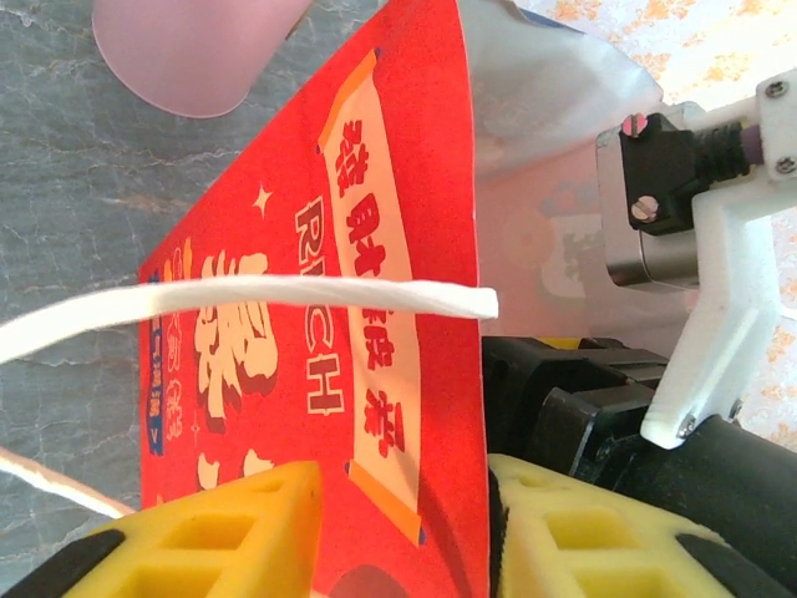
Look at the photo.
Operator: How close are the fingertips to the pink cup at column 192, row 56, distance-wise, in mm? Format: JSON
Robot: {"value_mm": 286}
